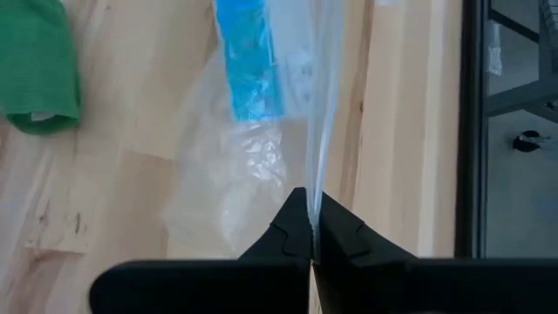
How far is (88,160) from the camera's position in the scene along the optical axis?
0.731 ft

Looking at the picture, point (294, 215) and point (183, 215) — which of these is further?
point (183, 215)

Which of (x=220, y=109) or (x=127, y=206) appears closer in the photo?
(x=127, y=206)

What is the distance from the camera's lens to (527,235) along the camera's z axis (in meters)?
1.538

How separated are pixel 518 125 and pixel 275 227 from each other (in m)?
2.113

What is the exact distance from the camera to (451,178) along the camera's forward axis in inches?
13.43

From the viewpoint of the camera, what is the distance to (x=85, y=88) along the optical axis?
0.753 feet

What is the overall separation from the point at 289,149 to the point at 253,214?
0.071m

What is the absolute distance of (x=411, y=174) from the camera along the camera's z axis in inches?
12.72

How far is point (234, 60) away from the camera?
240 millimetres

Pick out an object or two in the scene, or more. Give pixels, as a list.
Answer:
- clear plastic bag [254,166]

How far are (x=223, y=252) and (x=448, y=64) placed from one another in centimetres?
36.0

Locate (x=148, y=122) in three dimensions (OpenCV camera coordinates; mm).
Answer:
(-110, -28, 241)

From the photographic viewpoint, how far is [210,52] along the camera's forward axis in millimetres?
268

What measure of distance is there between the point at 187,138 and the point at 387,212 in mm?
220

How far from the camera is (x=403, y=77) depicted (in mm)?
340

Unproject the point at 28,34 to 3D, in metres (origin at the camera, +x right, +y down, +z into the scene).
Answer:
(-0.168, -0.082, 0.190)
